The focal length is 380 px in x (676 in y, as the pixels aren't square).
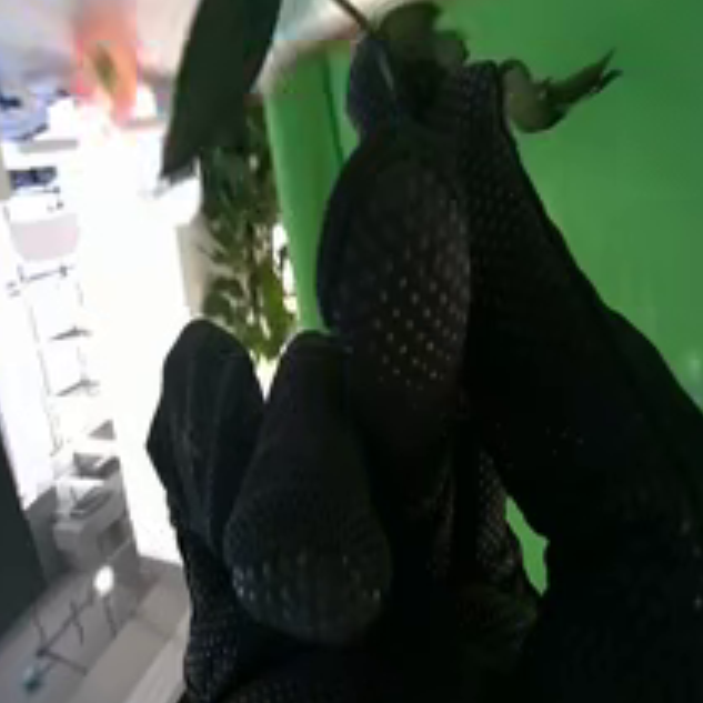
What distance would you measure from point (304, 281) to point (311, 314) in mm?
78

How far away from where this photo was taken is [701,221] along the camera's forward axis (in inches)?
36.18

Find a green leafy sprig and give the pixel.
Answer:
(224,71)

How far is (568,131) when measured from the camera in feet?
3.195

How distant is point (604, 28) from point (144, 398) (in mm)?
3157

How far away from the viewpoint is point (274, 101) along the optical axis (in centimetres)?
128.2

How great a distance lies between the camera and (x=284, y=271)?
2.955m

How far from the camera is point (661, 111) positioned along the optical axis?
2.965ft

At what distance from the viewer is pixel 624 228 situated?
0.977 metres

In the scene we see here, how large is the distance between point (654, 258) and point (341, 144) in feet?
3.067

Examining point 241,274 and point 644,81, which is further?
point 241,274

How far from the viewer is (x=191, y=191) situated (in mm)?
2518

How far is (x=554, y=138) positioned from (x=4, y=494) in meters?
1.337

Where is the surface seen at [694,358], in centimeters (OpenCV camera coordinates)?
(90.6, 1.0, 97.9)

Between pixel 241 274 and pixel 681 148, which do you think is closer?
pixel 681 148

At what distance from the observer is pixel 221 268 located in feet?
9.094

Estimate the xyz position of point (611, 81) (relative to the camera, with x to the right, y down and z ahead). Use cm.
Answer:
(64.4, -37.6, 92.3)
